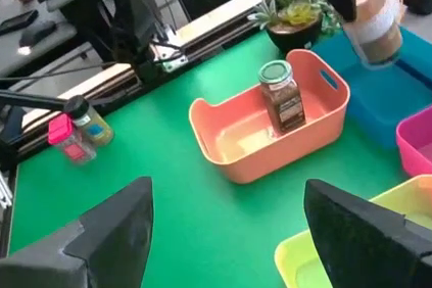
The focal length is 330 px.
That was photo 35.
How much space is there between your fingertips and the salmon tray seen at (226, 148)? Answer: roughly 16.8 in
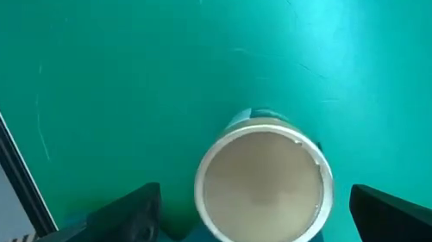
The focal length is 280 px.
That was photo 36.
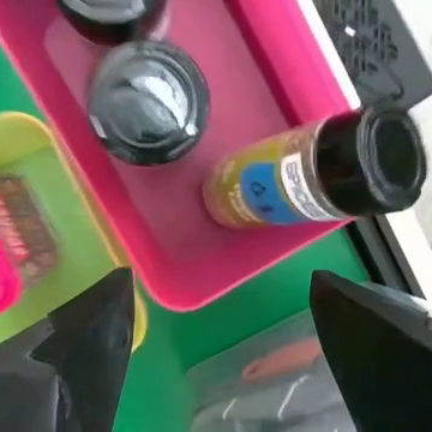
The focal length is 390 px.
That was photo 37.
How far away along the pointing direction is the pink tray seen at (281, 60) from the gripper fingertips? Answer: The pink tray seen at (281, 60) is 5.4 in ahead.
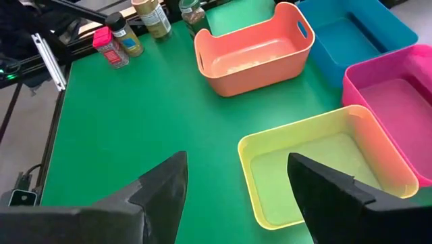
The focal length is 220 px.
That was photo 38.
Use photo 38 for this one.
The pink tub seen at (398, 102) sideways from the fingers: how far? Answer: Close to 11.1 in to the right.
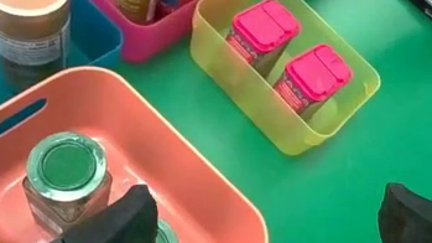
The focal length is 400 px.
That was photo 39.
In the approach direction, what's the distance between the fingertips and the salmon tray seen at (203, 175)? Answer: Roughly 7.3 in.
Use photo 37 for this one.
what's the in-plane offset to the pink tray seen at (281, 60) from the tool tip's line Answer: The move is 1.6 in to the right and 2.4 in up.
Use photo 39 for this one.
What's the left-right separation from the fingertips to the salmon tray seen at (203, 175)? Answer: Roughly 1.2 in to the left for the salmon tray seen at (203, 175).
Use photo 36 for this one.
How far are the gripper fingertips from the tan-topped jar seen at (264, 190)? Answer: 0.3 in away.
